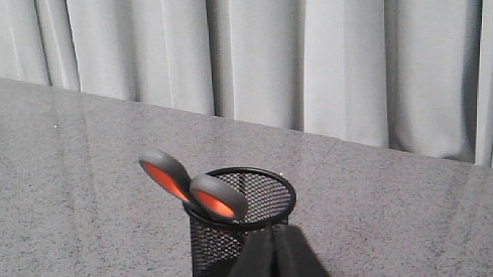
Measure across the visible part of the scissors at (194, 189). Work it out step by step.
Physical size ~ 8.2 cm
Opposite edges: (138, 162), (245, 214)
Size in the image = sqrt((245 - 138)**2 + (214 - 162)**2) = 119 px
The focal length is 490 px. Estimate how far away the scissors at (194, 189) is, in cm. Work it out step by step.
Depth = focal length * physical size / size in the image = 490 * 8.2 / 119 = 33.8 cm
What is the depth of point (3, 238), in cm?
49.1
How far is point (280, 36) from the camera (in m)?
0.72
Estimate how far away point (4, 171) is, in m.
0.62
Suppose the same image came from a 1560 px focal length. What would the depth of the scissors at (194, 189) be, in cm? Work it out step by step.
Depth = focal length * physical size / size in the image = 1560 * 8.2 / 119 = 107.5 cm
